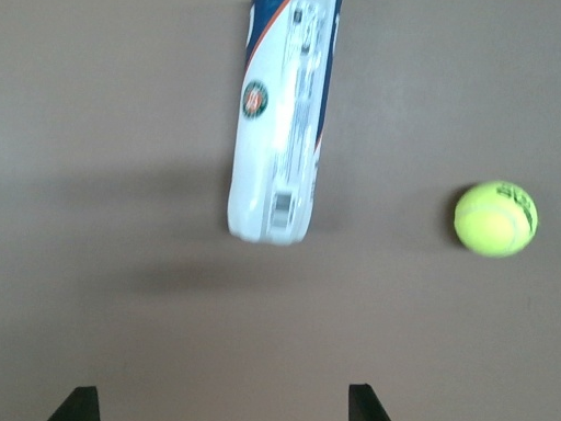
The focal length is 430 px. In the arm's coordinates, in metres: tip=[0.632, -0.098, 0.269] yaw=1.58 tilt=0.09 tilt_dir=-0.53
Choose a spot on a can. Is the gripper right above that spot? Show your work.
Can: at (295, 13)
Going straight down, the gripper lands at: (251, 243)
Gap right in the image: about 0.039 m
Gap up in the image: about 0.195 m
Image right, in the arm's axes = (cos(yaw), sin(yaw)) = (cos(1.58), sin(1.58)) = (-0.009, 1.000)
Image up, in the arm's axes = (-sin(yaw), cos(yaw)) = (-1.000, -0.009)
Move = gap right * image right + gap up * image up = 0.039 * (-0.009, 1.000) + 0.195 * (-1.000, -0.009) = (-0.195, 0.037) m
New position = tip + move = (0.632, -0.098) + (-0.195, 0.037) = (0.437, -0.061) m
Length of the move = sqrt((-0.195)^2 + 0.037^2) = 0.198 m
Lined up (within 0.02 m)? 0.198 >= 0.02, so no
